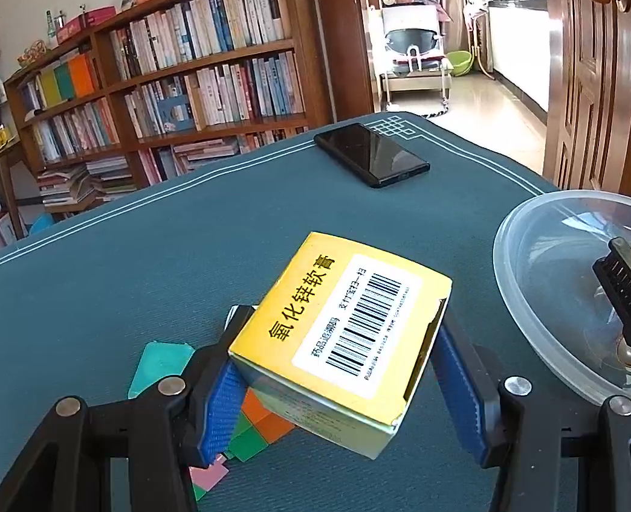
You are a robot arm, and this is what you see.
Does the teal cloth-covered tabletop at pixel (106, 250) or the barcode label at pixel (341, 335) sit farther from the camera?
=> The teal cloth-covered tabletop
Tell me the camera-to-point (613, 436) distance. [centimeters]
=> About 5.1 cm
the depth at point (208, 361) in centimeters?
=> About 8.9 cm
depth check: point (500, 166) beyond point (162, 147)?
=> No
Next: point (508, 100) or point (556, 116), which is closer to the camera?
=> Point (556, 116)
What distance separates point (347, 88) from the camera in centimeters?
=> About 122.2 cm
